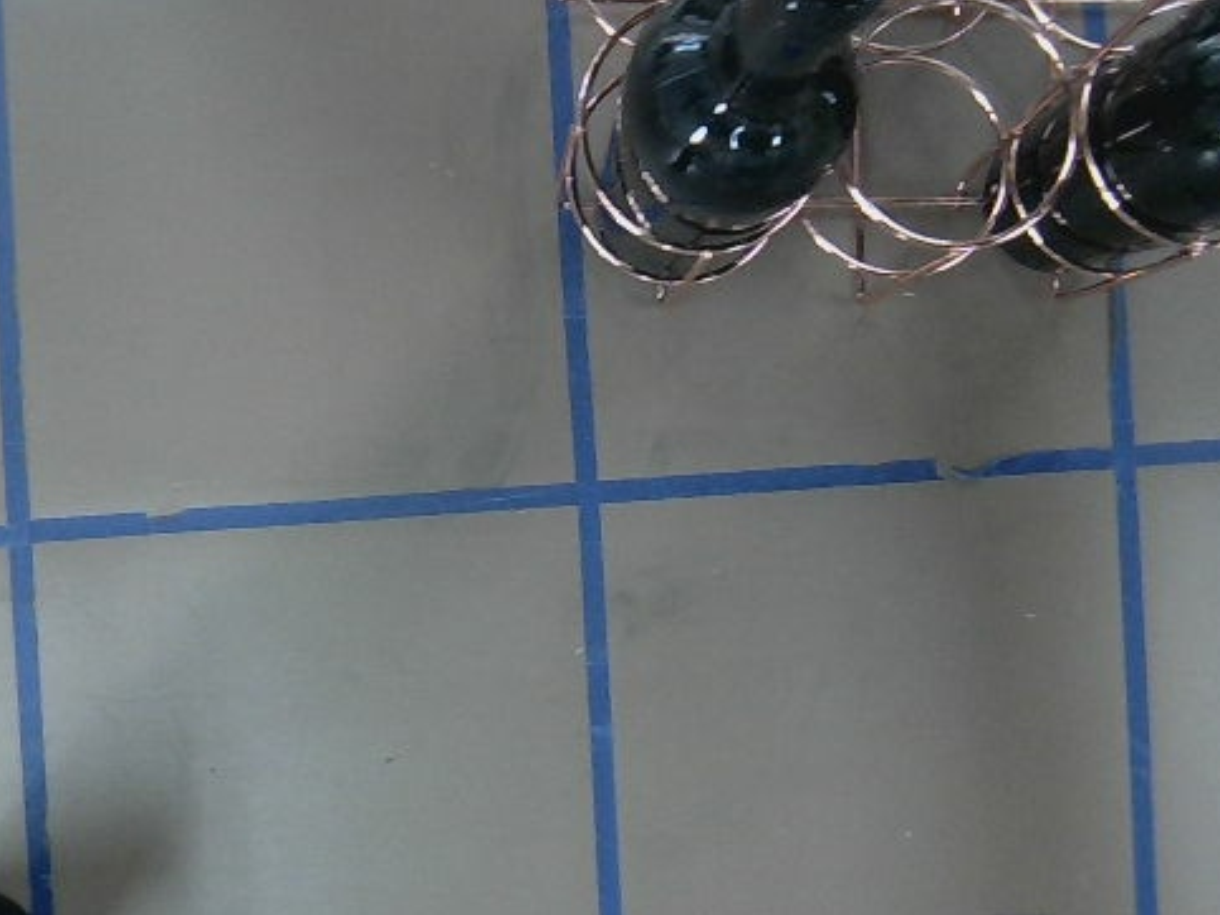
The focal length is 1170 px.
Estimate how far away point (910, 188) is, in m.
0.508
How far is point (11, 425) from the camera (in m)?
0.498
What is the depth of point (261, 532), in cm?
50.2
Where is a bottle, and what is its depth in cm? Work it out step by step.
Pixel: (736, 117)
Endpoints: (632, 59), (854, 119)
Span in the image = sqrt((854 - 632)**2 + (119 - 59)**2) = 230 px
Physical span ~ 6.7 cm
Distance from the camera = focal length * physical span / span in the image = 1170 * 6.7 / 230 = 34.1 cm
